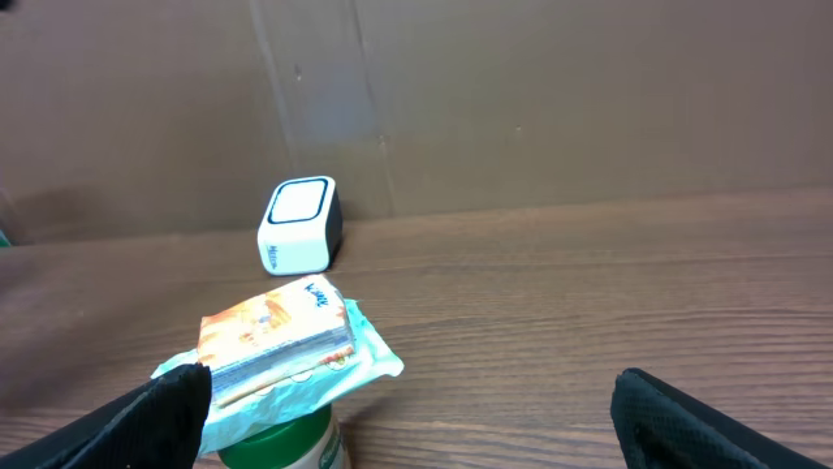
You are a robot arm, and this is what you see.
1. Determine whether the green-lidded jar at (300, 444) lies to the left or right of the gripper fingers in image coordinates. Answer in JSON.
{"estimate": "left"}
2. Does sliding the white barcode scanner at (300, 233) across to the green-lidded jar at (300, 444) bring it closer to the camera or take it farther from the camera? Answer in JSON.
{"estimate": "closer"}
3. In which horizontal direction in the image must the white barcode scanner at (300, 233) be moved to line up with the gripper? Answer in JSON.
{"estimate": "right"}
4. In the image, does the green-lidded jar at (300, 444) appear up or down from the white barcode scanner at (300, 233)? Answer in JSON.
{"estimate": "down"}
